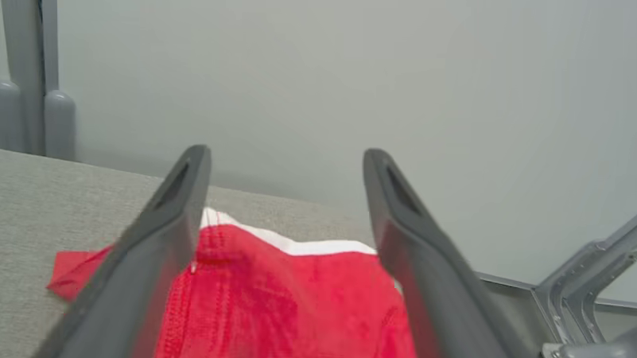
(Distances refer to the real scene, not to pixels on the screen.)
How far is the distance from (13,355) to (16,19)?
17.32 inches

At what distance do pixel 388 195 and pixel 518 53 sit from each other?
0.54 m

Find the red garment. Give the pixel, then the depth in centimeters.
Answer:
(277, 325), 17.7 centimeters

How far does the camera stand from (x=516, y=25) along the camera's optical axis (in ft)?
1.64

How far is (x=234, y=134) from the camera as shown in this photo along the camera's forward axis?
587 millimetres

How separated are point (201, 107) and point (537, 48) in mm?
473

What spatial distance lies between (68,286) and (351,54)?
420 mm

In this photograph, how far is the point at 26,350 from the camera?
19.3 cm

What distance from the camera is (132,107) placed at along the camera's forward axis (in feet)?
1.77

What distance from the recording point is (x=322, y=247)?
0.23 metres

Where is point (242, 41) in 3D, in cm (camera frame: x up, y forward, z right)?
(17.9, 48.4, -9.8)

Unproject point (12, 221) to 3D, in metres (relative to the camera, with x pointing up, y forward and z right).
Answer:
(-0.029, 0.240, -0.200)

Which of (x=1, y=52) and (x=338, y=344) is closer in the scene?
(x=338, y=344)

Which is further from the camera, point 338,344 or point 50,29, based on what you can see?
point 50,29

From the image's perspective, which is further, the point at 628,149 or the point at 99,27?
the point at 628,149

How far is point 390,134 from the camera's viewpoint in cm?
61.1

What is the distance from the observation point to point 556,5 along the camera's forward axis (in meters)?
0.49

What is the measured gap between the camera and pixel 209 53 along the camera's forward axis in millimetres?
491
